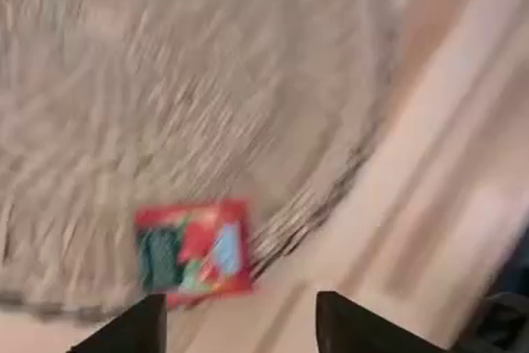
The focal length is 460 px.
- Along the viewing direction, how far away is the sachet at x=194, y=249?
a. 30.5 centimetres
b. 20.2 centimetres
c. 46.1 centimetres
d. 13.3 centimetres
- a. 30.5 centimetres
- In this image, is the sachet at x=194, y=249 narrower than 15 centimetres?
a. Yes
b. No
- a. Yes
